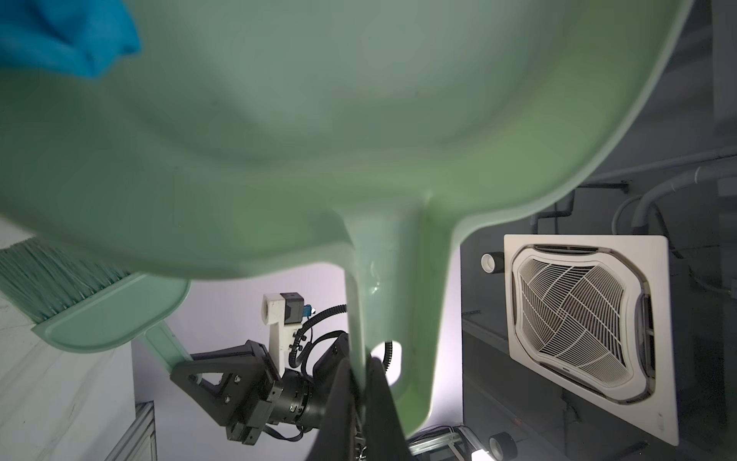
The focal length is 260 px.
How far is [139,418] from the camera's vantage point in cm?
61.2

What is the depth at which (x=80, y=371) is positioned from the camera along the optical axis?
445mm

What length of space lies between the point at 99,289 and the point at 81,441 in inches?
16.69

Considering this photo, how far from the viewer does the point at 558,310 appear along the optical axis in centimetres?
170.6

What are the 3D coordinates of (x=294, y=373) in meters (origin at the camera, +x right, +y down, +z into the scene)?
(-0.090, 0.183, 0.348)

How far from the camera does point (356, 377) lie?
0.272 ft

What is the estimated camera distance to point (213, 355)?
0.303m

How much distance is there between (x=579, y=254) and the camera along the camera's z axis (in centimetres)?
155.6

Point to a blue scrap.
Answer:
[67, 35]

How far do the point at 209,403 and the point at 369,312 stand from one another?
0.311m

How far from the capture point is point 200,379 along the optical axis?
295 mm

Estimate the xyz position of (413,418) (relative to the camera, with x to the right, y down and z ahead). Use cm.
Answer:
(1.9, 6.4, 9.3)

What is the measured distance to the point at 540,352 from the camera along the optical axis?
1869mm

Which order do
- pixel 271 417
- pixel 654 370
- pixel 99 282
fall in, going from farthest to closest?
pixel 654 370, pixel 271 417, pixel 99 282

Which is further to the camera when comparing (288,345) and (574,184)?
(288,345)

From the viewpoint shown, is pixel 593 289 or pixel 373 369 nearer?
pixel 373 369

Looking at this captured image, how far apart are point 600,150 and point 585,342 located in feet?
6.932

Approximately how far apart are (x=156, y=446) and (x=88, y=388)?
34.6 cm
